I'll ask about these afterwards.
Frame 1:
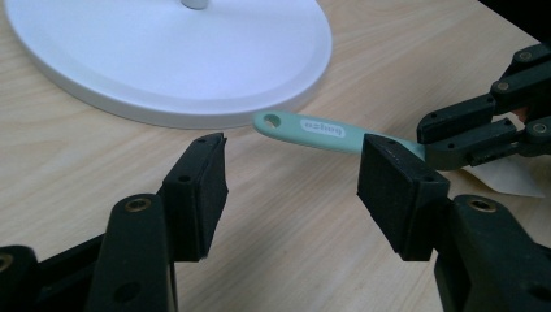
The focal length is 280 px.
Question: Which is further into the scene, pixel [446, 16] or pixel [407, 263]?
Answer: pixel [446, 16]

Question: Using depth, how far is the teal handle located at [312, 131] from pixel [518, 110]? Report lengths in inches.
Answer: 5.0

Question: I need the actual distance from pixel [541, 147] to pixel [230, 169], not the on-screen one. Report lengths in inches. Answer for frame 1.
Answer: 6.0

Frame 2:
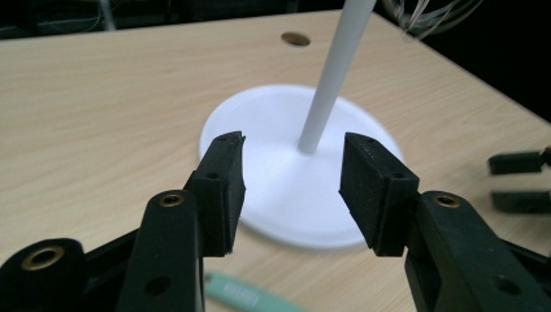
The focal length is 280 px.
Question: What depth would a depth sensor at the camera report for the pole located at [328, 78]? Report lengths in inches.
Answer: 8.7

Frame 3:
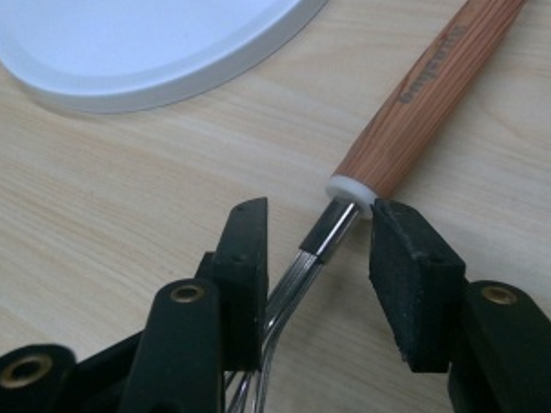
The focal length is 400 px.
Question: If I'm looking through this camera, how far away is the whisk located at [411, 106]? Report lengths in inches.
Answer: 4.9

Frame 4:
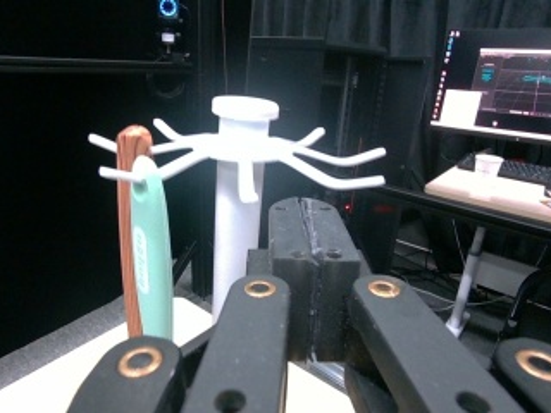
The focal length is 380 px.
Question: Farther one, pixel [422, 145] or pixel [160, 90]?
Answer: pixel [422, 145]

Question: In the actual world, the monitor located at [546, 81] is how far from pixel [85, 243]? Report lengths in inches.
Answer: 67.1

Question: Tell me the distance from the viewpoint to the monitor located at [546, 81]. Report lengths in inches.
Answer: 49.1

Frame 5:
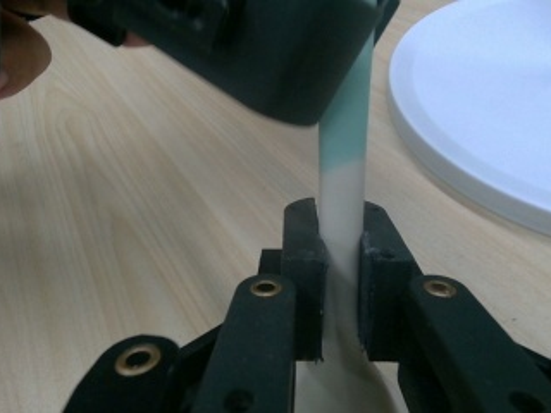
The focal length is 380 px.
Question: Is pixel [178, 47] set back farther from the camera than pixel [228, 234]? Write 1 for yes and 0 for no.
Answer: 0

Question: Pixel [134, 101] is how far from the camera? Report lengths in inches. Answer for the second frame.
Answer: 12.0

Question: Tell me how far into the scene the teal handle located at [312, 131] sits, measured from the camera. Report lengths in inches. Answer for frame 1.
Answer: 5.2

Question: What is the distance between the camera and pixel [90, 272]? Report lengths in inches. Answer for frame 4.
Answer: 56.5

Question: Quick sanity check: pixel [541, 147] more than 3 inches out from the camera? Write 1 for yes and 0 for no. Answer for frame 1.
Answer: 1

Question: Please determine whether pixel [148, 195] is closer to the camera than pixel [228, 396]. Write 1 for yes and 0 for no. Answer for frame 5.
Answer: 0

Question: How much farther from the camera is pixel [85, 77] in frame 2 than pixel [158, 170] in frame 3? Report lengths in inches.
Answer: 6.0

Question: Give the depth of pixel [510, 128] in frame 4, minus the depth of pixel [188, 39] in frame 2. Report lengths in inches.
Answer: 36.4

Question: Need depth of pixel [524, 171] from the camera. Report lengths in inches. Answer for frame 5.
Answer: 5.8

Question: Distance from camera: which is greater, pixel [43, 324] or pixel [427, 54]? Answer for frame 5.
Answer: pixel [427, 54]

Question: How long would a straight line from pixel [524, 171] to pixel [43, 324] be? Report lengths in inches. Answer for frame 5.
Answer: 8.0

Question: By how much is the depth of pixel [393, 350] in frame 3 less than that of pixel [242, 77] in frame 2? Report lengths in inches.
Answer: 9.8

